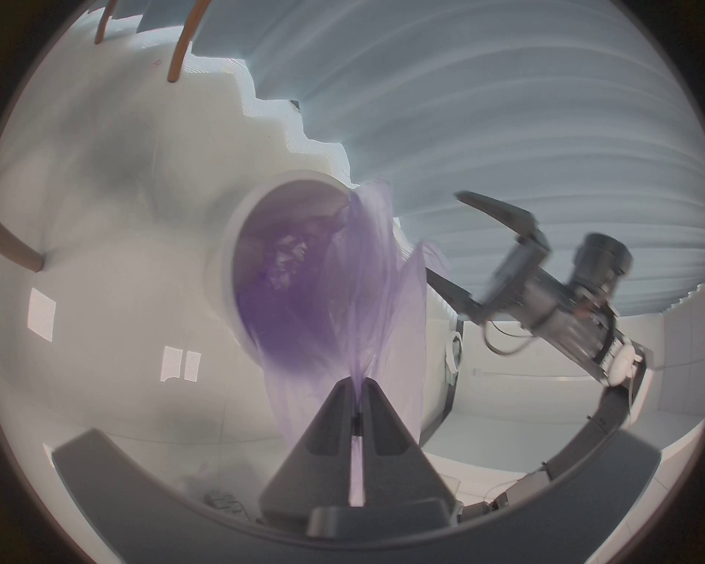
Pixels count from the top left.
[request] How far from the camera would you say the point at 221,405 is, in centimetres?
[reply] Approximately 28.2 cm
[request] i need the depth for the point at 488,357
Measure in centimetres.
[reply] Approximately 162.4 cm
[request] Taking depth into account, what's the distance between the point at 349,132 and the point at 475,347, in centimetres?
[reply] Approximately 216.8 cm
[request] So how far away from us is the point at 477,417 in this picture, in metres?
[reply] Approximately 1.442 m
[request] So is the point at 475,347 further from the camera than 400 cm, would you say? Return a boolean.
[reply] False
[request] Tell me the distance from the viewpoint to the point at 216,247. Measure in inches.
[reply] Approximately 11.9 in
